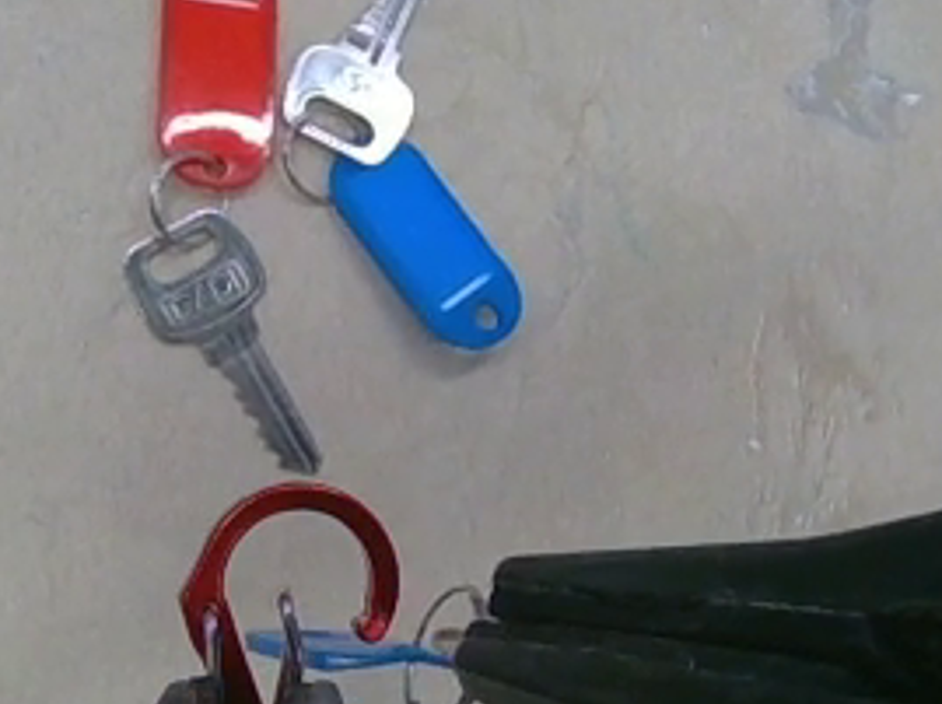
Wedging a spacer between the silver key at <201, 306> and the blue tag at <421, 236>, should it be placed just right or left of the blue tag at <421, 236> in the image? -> Left.
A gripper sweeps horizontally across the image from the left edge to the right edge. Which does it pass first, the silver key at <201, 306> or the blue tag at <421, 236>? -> The silver key.
